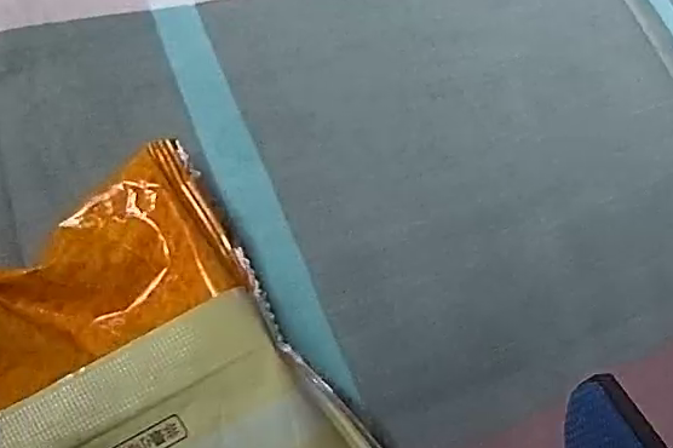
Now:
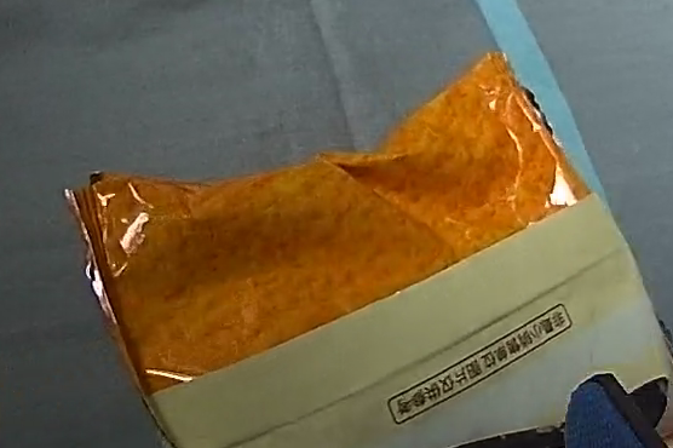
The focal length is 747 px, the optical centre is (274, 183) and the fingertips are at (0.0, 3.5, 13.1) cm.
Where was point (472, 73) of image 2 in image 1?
[125, 171]
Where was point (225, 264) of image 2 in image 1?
out of view
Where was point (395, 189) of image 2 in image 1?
[37, 301]
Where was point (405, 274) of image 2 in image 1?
[31, 387]
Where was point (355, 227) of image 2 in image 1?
out of view
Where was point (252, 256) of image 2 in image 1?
out of view
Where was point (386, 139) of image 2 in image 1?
[44, 247]
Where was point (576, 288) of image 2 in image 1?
[194, 397]
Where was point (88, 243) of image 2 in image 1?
out of view
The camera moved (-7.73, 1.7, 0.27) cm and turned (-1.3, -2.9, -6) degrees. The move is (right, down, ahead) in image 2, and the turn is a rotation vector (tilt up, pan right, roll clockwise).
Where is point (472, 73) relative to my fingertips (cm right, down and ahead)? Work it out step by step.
Match in image 1: (125, 171)
Lens distortion: small
Corrected for the turn = (125, 171) rotated by (1.3, 2.9, 6) degrees = (167, 141)
Shift in x = 167 − 472 = -305 px
Pixels from centre = 167 − 274 = -107 px
Depth = (focal length × move right − pixels from centre × move ahead) / shift = (747 × (-7.73) − (-107) × 0.27) / (-305) = (-5774.31 − (-28.89)) / (-305) = -5745.42 / (-305) = 18.8 cm
Right of the camera ≈ 5.2 cm
Down from the camera ≈ -2.9 cm
From the fingertips = (right, down, depth) − fingertips = (5.2, -2.9, 18.8) − (0.0, 3.5, 13.1) = (5.2, -6.4, 5.7) cm
Between the fingers? no
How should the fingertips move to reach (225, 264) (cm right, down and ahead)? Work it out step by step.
Match in image 1: out of view, so can't triangulate
Estimated depth ≈ 13.9 cm
Right of the camera = (x − centre x) × depth / focal length = (225 − 274) × 13.9 / 747 = -0.9 cm
Down from the camera = (y − centre y) × depth / focal length = (264 − 183) × 13.9 / 747 = 1.5 cm
From the fingertips = (right, down, depth) − fingertips = (-0.9, 1.5, 13.9) − (0.0, 3.5, 13.1) = (-0.9, -2.0, 0.8) cm
Between the fingers? maybe
